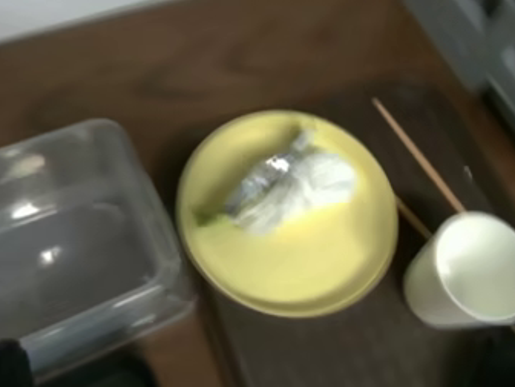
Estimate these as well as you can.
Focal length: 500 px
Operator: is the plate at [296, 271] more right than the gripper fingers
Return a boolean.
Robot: true
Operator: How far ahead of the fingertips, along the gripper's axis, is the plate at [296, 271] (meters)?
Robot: approximately 0.273 meters
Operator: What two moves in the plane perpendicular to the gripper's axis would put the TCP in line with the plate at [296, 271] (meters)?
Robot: right 0.044 meters / down 0.176 meters
